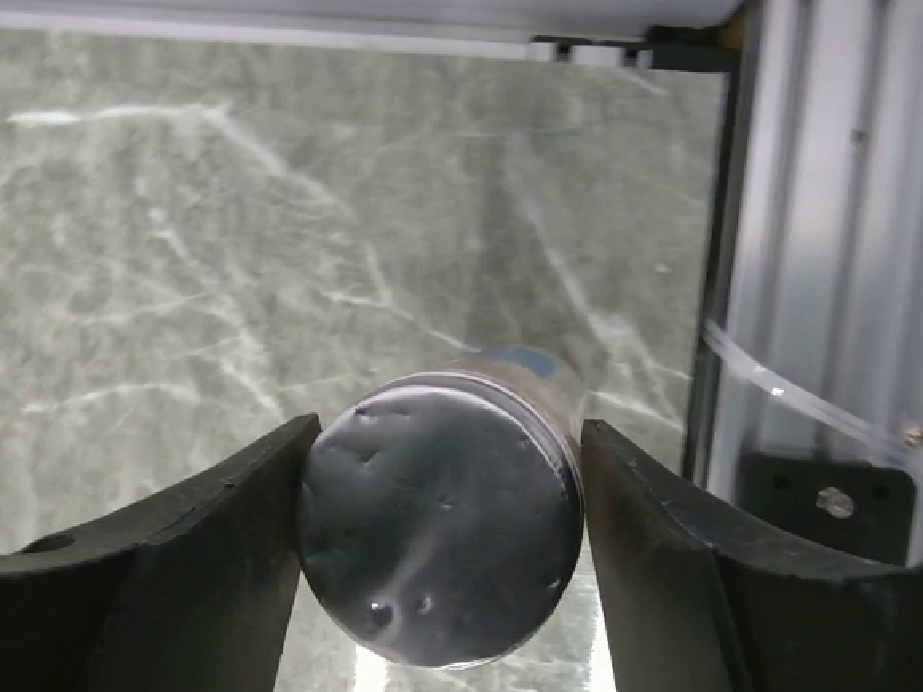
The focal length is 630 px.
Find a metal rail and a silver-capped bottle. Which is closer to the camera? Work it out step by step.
Metal rail: at (842, 296), depth: about 25.7 cm
Silver-capped bottle: at (433, 528), depth: about 11.7 cm
Compare the depths: 11.7 < 25.7
Closer to the camera: silver-capped bottle
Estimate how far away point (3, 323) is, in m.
0.285
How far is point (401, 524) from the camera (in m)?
0.118
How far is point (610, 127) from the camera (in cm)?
26.1
